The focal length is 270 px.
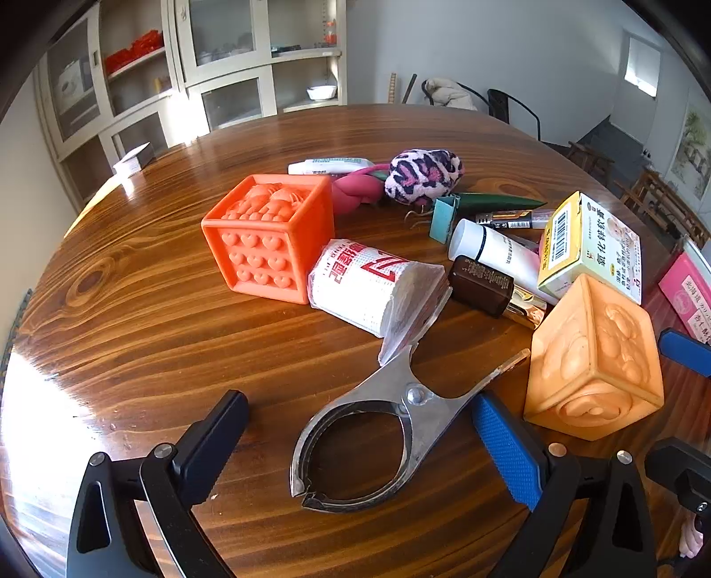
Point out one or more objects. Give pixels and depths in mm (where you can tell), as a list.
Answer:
- paler orange block (595, 355)
- dark brown bottle (484, 284): 137 mm
- white gauze roll (364, 284): 119 mm
- teal binder clip (444, 218): 171 mm
- bright orange cube (266, 236): 120 mm
- round wooden table (133, 311): 150 mm

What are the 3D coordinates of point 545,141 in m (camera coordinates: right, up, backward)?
(2.204, 2.028, -2.193)

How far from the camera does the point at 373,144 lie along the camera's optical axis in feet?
1.037

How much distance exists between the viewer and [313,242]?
5.40 inches

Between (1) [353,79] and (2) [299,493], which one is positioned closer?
(2) [299,493]

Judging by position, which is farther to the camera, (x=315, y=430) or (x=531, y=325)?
(x=531, y=325)

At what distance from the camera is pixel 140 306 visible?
0.153 meters

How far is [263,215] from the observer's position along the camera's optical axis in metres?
0.119

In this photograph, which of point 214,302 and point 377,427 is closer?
point 377,427

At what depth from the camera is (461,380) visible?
0.412 feet

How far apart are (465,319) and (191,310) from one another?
167 mm

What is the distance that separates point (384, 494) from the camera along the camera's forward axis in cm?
9.1

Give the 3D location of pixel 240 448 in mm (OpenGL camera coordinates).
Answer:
(-54, -61, -105)

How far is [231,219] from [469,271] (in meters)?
0.127

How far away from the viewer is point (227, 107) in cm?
101.5

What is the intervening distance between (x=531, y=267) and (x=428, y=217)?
0.094 metres

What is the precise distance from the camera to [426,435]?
0.092m

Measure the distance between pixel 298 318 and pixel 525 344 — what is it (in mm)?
130
